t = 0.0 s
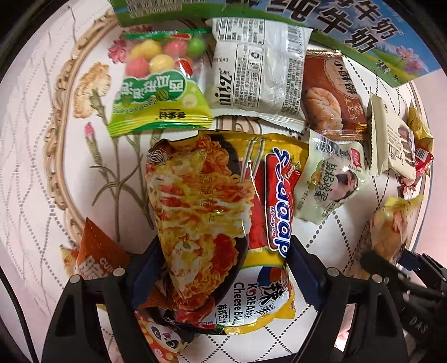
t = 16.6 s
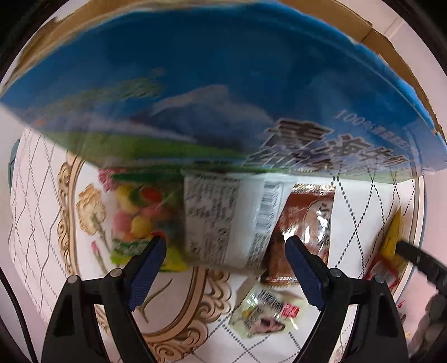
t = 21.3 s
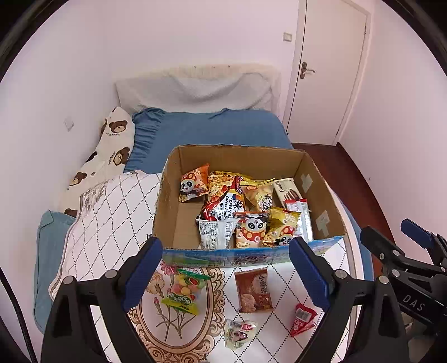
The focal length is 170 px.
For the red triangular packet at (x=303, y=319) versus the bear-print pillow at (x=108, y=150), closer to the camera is the red triangular packet.
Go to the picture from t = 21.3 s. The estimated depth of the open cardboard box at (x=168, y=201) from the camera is 0.328 m.
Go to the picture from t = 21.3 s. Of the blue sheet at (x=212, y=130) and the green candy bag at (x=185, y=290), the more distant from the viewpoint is the blue sheet.
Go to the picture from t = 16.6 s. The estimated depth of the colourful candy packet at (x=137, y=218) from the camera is 0.120 m.
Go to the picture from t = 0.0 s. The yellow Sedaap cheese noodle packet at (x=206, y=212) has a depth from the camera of 0.081 m.
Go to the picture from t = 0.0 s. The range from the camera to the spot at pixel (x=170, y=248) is 0.078 m.
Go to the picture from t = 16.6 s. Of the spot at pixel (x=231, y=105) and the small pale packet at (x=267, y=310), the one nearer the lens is the spot at pixel (x=231, y=105).
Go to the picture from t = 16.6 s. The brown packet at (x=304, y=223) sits 0.127 m from the camera.
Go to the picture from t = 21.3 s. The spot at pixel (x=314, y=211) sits 0.359 m from the camera.
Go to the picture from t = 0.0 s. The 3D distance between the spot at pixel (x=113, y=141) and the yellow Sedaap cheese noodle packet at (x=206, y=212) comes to 0.096 m.
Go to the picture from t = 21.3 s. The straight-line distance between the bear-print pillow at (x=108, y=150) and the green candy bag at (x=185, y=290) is 1.136 m.
